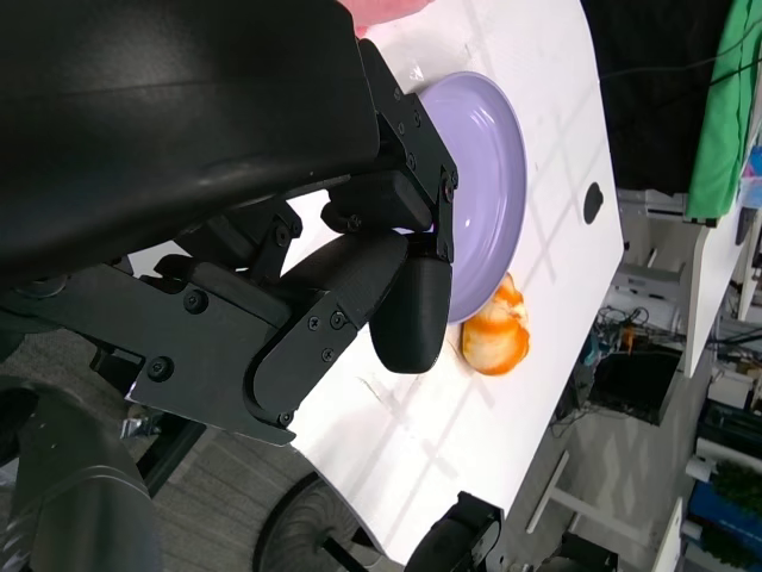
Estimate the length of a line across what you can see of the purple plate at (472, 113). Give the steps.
True span: about 19.8 cm
Opposite edges: (466, 72), (493, 293)
Span in the image = sqrt((493 - 466)^2 + (293 - 72)^2) = 223 px
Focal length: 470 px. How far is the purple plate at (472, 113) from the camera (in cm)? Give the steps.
Distance from the camera = focal length * true span / span in the image = 470 * 19.8 / 223 = 41.7 cm
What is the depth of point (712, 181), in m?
0.897
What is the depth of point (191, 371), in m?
0.082
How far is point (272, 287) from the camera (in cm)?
10.5
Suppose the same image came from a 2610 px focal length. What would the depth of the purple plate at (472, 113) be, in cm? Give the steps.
Distance from the camera = focal length * true span / span in the image = 2610 * 19.8 / 223 = 231.7 cm
